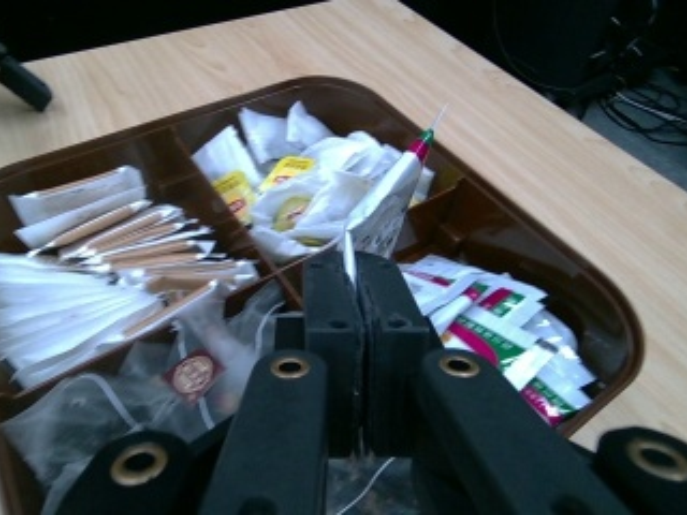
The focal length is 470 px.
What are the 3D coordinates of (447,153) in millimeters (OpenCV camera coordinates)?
(60, -61, 277)

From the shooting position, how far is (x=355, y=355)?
0.08 meters

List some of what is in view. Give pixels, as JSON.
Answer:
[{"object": "white sachet", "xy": [385, 211]}]

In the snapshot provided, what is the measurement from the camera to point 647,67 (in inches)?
69.50

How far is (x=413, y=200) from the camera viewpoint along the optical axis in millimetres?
296

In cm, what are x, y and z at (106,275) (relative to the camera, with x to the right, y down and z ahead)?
(-11.0, 0.8, 20.8)

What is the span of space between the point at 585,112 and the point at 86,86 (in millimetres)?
1665

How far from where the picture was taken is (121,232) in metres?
0.24

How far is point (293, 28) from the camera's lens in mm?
485

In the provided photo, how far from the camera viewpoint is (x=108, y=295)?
200mm

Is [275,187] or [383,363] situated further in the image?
[275,187]

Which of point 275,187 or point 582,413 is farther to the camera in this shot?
point 275,187

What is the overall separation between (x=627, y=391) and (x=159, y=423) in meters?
0.24

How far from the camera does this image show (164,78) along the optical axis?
15.92 inches

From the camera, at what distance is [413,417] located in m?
0.08

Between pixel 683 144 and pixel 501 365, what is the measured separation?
176.8 centimetres

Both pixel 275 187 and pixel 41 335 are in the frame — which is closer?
pixel 41 335

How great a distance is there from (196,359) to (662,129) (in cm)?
188.4
